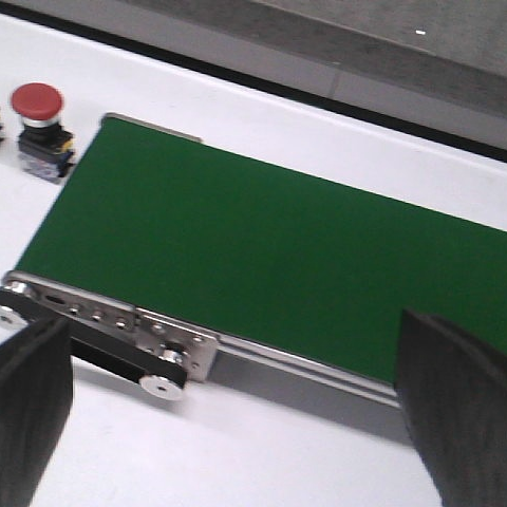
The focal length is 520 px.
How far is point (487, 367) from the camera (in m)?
0.08
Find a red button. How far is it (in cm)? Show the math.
Location: (37, 100)
Opposite edges: (12, 101), (61, 101)
Size in the image = 61 - 12 = 49 px
True size ≈ 3.5 cm
Depth = focal length × true size / size in the image = 520 × 3.5 / 49 = 37.1 cm
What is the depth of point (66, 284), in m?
0.30
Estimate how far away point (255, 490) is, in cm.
32.1
